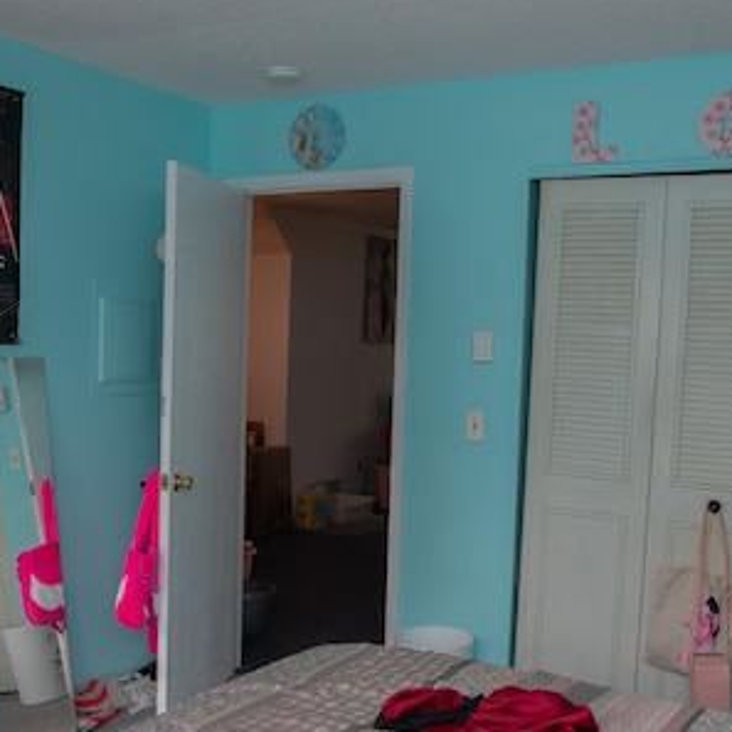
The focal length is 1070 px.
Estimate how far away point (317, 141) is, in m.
4.094
